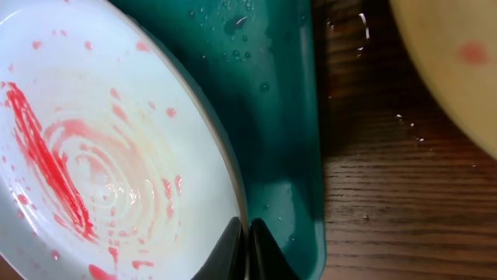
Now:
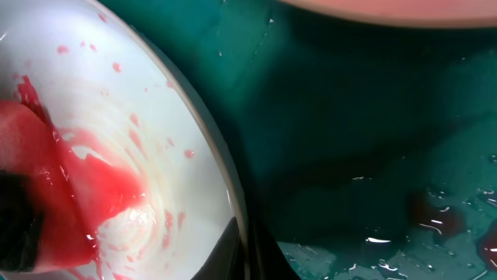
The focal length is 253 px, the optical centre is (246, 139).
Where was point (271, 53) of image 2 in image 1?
out of view
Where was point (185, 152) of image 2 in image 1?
moved
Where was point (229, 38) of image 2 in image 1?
out of view
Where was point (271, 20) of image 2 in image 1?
out of view
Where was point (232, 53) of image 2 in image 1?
out of view
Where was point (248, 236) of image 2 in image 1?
on the gripper
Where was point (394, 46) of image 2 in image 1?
out of view
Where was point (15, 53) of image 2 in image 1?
out of view
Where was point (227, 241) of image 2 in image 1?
on the gripper
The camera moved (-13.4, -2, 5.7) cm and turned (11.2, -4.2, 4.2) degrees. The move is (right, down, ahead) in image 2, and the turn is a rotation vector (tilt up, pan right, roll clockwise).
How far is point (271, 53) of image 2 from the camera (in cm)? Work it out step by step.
Same point in image 1: out of view, so can't triangulate
Estimated depth ≈ 7.9 cm
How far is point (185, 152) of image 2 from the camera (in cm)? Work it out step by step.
Same point in image 1: it moved, so can't triangulate
Estimated depth ≈ 10.0 cm
